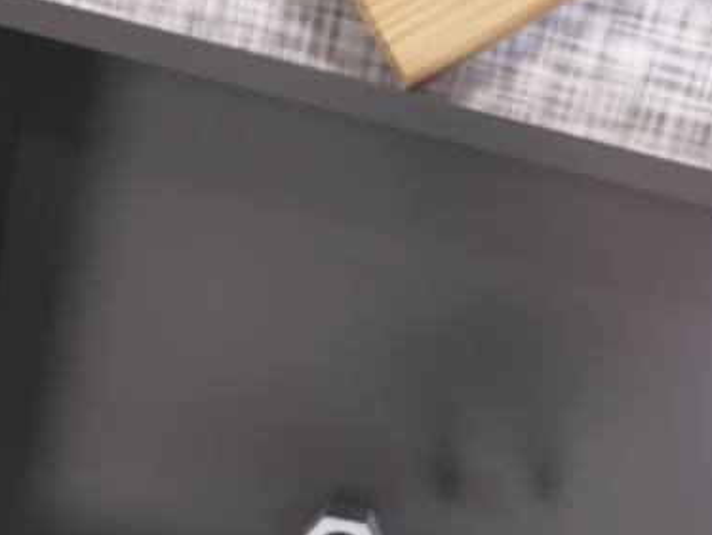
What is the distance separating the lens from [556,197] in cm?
14.1

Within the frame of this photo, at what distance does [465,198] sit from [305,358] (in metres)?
0.040

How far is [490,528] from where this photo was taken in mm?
152

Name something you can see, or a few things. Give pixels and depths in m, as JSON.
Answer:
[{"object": "tray", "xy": [404, 355], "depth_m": 0.149}]

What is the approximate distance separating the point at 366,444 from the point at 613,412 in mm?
44

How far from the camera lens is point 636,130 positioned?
140 millimetres

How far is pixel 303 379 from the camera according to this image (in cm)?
15.2

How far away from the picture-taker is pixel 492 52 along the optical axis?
14.1 cm

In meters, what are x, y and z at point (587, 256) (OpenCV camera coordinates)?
(0.039, -0.002, 0.142)

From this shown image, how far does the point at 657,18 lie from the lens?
0.137 metres

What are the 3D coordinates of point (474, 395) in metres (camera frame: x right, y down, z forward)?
(0.021, 0.022, 0.148)

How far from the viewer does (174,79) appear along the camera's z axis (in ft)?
0.479

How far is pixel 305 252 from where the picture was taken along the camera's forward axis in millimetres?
148
